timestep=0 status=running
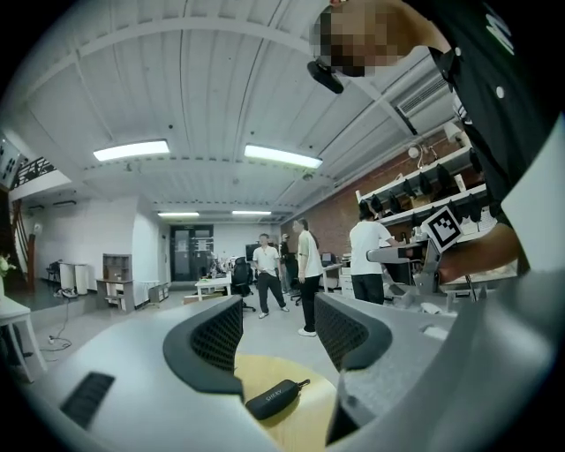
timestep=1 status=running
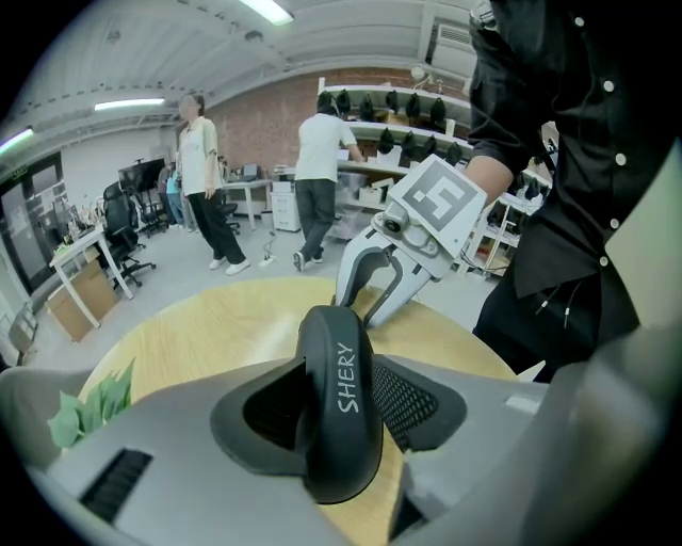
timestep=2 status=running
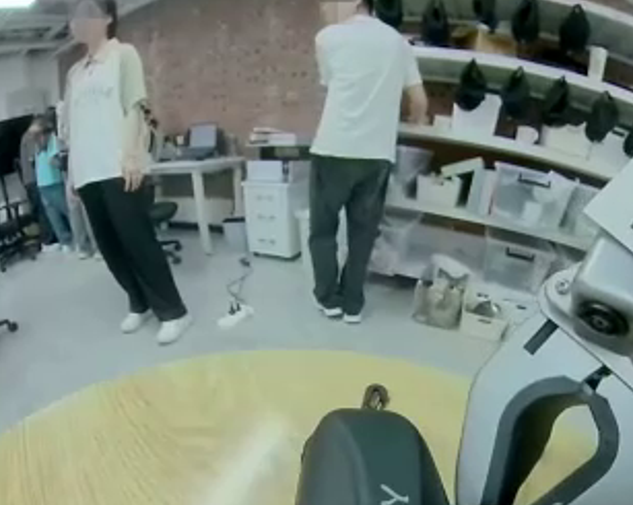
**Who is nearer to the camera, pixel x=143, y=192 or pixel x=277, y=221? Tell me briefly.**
Pretty sure it's pixel x=143, y=192.

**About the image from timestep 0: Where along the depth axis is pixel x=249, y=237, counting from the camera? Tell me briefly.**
Maybe 554 centimeters.

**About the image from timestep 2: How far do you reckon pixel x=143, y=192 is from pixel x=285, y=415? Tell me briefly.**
Approximately 162 centimeters.

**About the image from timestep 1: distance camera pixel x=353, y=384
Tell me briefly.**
Roughly 9 centimeters.

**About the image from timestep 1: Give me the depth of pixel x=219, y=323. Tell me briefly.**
Somewhere near 18 centimeters.

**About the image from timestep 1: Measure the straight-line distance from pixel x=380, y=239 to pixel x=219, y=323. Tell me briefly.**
Estimated: 24 centimeters.

